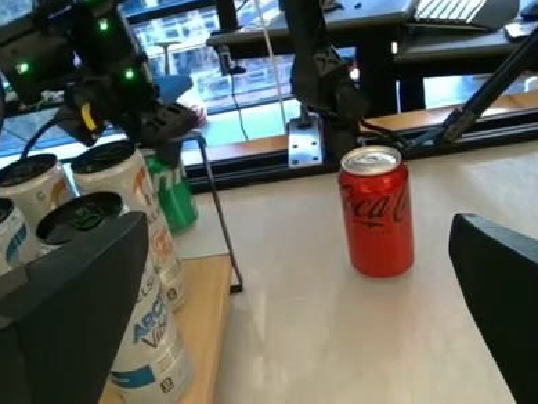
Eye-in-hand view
[request] left or right of the gripper, the red can at [374, 176]?
[reply] Right.
[request] depth of the green can at [165, 163]
Report lengths in cm. A rough figure will do.
[reply] Approximately 51 centimeters.
[request] Is the gripper going to be short of the red can at [374, 176] even after moving 50 centimeters in the direction it points?
[reply] Nope.
[request] Gripper needs to go left or right to reach the green can at [165, 163]?
[reply] Left.
